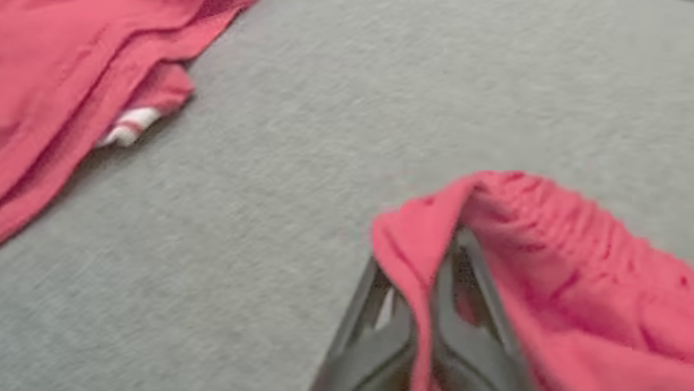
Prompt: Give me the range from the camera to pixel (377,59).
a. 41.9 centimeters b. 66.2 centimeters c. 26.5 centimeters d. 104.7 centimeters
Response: c

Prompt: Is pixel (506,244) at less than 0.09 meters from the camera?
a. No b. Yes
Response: a

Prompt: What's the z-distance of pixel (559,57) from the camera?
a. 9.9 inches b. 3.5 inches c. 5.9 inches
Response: a

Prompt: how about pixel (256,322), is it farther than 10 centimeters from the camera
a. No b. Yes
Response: b

